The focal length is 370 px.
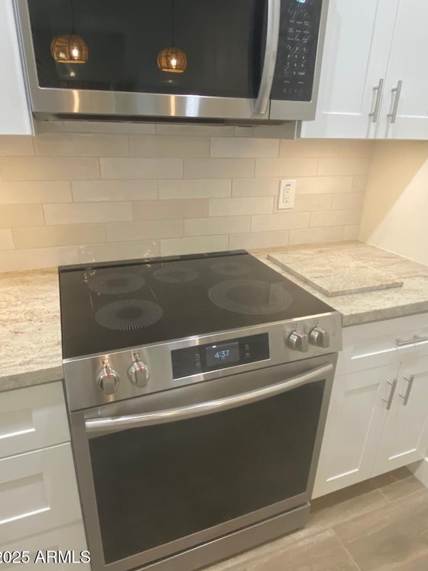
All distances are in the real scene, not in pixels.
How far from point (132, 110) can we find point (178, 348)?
605 millimetres

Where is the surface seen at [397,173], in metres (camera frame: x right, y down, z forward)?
(0.78, -0.47, 1.56)

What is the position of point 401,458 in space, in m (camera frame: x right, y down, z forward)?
(0.78, 0.72, 1.53)

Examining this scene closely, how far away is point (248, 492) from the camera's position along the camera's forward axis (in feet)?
3.92

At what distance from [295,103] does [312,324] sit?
2.08ft

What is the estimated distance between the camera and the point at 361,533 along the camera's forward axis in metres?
1.42

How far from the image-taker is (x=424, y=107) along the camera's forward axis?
4.10 ft

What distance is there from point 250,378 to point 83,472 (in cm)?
49

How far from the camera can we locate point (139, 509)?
3.40ft

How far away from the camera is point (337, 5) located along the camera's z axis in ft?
3.41

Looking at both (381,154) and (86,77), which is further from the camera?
(381,154)

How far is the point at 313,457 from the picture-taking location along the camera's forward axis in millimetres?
1256

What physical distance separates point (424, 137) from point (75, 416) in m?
1.42

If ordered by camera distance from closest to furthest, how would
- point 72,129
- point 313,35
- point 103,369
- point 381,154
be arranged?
point 103,369 → point 313,35 → point 72,129 → point 381,154

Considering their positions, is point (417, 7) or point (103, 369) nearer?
point (103, 369)

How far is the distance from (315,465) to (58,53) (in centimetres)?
143

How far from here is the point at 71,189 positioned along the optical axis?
4.18 ft

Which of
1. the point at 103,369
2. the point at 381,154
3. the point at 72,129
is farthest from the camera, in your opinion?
the point at 381,154

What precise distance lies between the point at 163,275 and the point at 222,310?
1.14 feet

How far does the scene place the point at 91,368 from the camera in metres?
0.82

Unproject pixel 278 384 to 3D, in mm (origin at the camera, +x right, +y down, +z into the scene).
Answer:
(179, 274, 1015)

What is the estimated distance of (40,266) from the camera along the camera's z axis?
52.5 inches

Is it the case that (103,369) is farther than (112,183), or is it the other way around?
(112,183)
